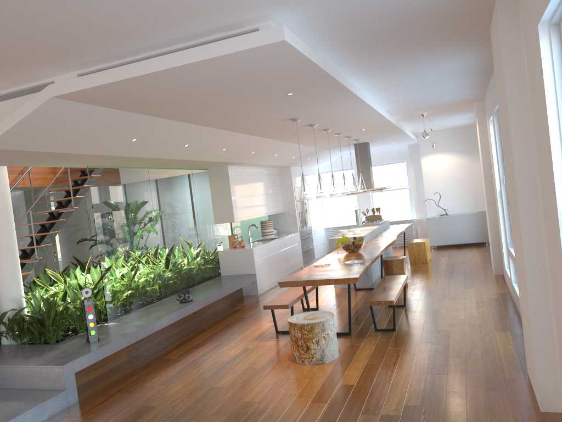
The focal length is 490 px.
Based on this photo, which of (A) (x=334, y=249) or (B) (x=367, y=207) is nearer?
(A) (x=334, y=249)

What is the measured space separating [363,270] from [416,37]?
2573 millimetres

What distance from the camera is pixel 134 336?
5230 mm

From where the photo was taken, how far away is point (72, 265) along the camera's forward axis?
28.3 ft

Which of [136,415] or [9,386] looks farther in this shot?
[9,386]

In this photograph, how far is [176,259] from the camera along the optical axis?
7352 mm

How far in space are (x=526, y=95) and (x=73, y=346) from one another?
181 inches

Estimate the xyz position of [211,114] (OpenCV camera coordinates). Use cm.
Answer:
(-70, -97, 491)

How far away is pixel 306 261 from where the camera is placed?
1093 cm

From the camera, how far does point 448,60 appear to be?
182 inches

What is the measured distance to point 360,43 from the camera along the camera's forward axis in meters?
3.72

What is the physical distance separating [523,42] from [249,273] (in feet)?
20.1

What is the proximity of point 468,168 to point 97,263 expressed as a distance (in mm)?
8267

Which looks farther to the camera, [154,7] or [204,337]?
[204,337]

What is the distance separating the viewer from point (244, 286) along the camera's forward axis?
8438 mm

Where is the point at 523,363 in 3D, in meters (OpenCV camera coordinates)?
(2.01, 1.26, 4.04)

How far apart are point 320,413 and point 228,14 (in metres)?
2.80

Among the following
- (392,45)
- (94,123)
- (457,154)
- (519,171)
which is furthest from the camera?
(457,154)

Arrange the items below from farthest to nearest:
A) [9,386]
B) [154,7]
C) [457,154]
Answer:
[457,154] → [9,386] → [154,7]

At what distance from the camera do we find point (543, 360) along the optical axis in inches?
125

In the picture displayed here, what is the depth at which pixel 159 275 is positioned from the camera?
272 inches

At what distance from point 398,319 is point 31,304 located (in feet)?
13.8

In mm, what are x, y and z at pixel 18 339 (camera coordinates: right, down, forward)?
(-2938, 1443, 5457)
